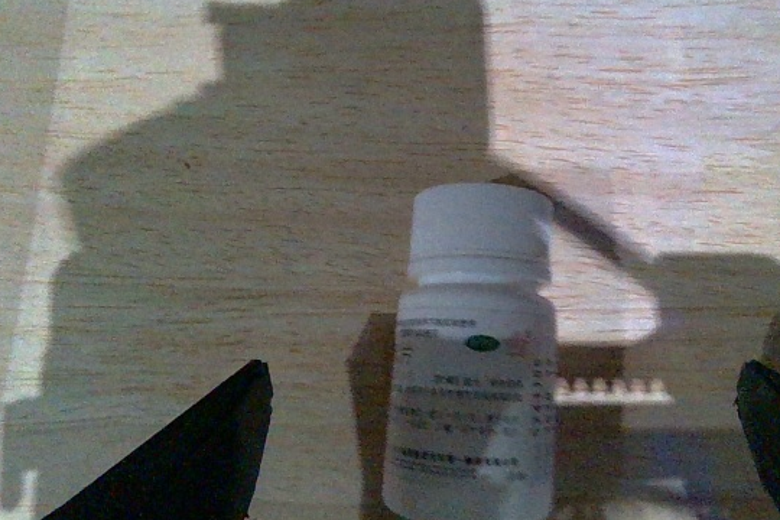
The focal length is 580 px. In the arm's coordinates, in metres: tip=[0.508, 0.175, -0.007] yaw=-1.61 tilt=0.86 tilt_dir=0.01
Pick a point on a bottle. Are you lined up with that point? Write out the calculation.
Bottle: pixel (471, 379)
Spot straight below the gripper: (499, 384)
Error right in the picture ≈ -0.004 m
Error up in the picture ≈ 0.000 m
Picture right, in the arm's axes = (cos(yaw), sin(yaw)) = (cos(-1.61), sin(-1.61)) = (-0.039, -0.999)
Picture up, in the arm's axes = (-sin(yaw), cos(yaw)) = (0.999, -0.039)
Move = error right × picture right + error up × picture up = -0.004 × (-0.039, -0.999) + 0.000 × (0.999, -0.039) = (0.000, 0.004) m
Goal = tip + move = (0.508, 0.175) + (0.000, 0.004) = (0.508, 0.179) m
Length of the move = √(0.000² + 0.004²) = 0.004 m
Lined up (within 0.02 m)? 0.004 < 0.02, so yes
